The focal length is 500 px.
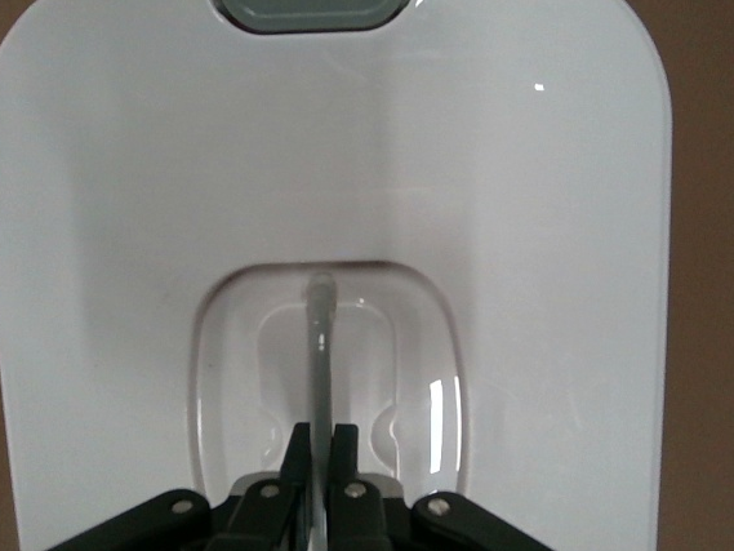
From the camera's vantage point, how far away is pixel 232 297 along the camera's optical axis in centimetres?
17.5

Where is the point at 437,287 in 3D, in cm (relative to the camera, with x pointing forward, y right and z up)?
(17.0, 2.4, -0.4)

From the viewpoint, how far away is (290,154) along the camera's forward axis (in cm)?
16.3

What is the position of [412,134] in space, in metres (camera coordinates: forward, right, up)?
(0.161, 0.014, 0.045)

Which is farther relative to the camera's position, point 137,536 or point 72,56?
point 72,56

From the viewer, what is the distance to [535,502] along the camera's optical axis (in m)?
0.18

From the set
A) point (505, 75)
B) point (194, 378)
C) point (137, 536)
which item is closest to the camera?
point (137, 536)

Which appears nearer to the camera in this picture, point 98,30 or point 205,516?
point 205,516

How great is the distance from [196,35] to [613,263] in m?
0.15

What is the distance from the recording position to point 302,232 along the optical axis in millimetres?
168

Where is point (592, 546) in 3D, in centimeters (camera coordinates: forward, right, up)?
(17.9, 8.1, -9.8)

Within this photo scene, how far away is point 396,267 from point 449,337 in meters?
0.03

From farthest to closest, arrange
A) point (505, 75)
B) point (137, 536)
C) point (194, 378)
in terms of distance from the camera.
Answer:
1. point (194, 378)
2. point (505, 75)
3. point (137, 536)

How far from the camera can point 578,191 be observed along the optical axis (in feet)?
0.53

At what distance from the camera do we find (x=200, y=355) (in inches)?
7.00

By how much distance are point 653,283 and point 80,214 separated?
195mm

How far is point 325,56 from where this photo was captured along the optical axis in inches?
6.24

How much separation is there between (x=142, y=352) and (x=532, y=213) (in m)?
0.14

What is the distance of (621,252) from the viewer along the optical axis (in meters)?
0.17

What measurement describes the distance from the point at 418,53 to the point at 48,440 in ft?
0.62

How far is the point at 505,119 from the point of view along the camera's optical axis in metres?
0.16

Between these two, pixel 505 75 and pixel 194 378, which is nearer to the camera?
pixel 505 75

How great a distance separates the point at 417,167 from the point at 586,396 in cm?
9.7
